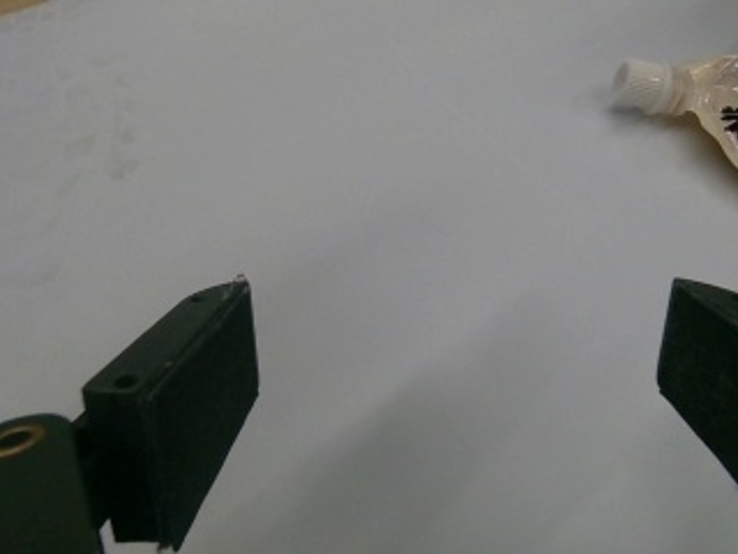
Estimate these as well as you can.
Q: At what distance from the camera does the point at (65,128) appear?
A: 10 inches
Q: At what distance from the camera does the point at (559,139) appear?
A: 8 inches
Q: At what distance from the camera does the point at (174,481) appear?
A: 3 inches
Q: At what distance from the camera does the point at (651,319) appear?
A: 6 inches
